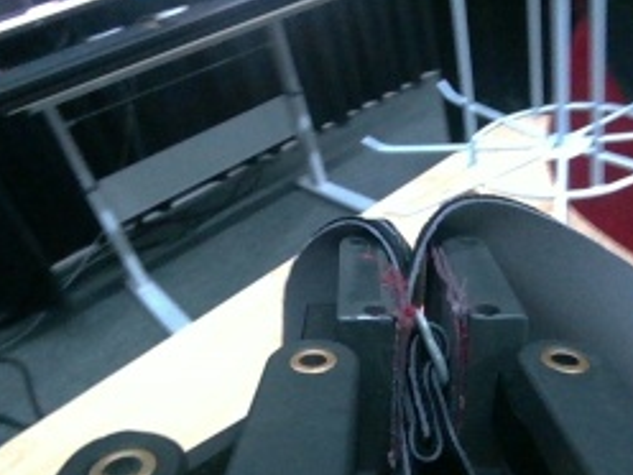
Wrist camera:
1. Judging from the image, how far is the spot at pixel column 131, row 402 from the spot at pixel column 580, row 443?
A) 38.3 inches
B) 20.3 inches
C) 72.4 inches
B
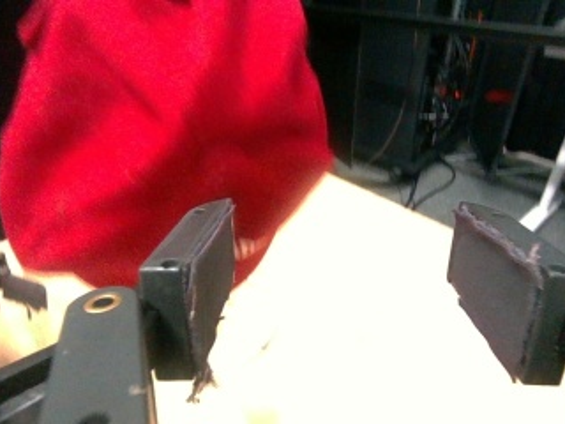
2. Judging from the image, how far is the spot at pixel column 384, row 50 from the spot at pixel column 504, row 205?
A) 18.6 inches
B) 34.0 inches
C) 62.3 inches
B
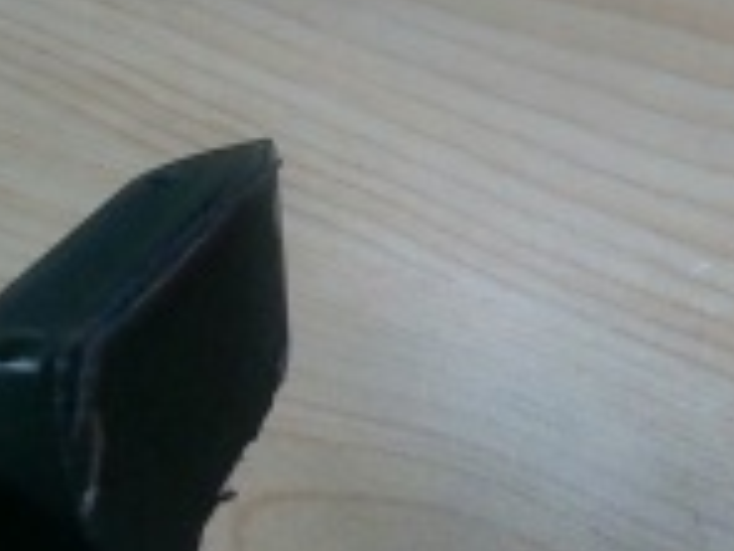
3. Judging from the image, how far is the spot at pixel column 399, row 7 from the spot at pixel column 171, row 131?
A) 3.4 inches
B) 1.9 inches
B
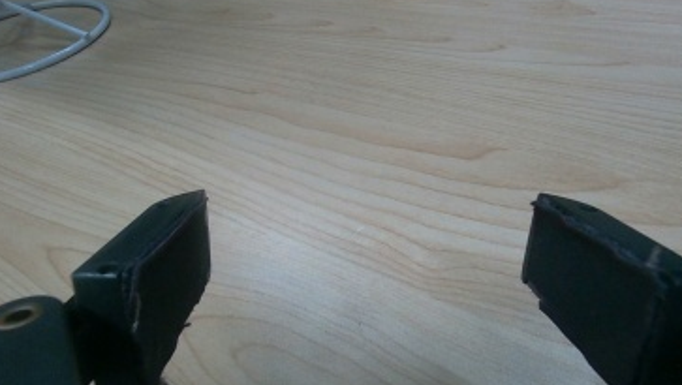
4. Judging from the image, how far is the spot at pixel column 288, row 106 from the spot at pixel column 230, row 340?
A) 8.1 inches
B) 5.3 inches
B
